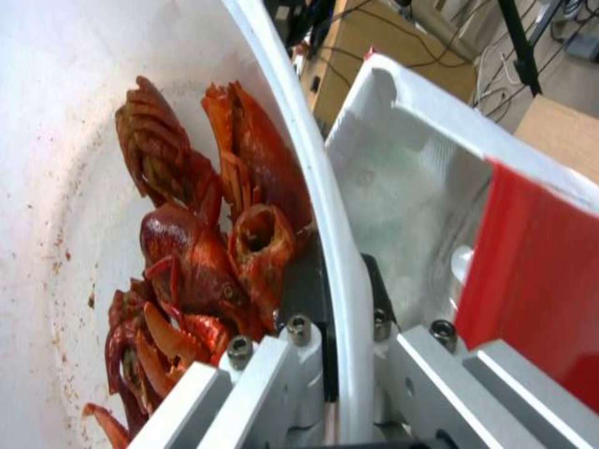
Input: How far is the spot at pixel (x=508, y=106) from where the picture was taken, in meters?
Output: 1.436m
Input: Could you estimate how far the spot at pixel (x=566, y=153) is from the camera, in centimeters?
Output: 39.7cm
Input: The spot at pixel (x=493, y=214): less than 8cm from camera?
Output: no
